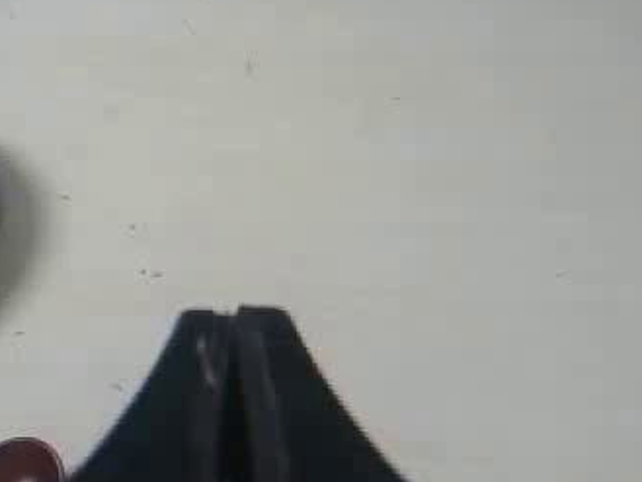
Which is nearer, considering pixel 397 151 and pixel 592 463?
pixel 592 463

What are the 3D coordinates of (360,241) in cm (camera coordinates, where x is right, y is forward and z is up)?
(1.7, 41.6, 0.0)

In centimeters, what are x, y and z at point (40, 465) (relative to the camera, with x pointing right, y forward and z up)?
(-8.7, 30.4, -6.9)

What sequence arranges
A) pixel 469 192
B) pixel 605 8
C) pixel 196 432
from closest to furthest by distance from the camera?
pixel 196 432, pixel 469 192, pixel 605 8

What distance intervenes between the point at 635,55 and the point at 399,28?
0.426ft

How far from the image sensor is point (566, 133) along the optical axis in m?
0.479

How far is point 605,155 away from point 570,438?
0.564ft

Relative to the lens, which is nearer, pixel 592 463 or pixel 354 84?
pixel 592 463

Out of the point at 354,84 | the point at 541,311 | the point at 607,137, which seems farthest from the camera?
the point at 354,84

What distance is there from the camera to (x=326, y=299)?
38.8 cm

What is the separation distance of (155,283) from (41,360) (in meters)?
0.056

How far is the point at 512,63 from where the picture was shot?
532 mm

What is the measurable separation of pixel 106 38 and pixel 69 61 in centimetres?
3.3

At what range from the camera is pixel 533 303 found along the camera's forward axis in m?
0.390

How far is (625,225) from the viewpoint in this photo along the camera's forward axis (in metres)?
0.427

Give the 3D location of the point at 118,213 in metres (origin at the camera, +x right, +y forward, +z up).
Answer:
(-0.091, 0.428, 0.012)

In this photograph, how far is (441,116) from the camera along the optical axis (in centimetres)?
49.1

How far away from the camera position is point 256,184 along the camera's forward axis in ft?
1.461

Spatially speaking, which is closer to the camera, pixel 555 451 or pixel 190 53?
pixel 555 451

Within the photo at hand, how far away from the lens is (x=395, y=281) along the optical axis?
397 millimetres

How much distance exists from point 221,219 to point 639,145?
0.204m

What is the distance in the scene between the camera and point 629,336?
1.237 ft

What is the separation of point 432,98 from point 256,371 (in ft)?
1.371
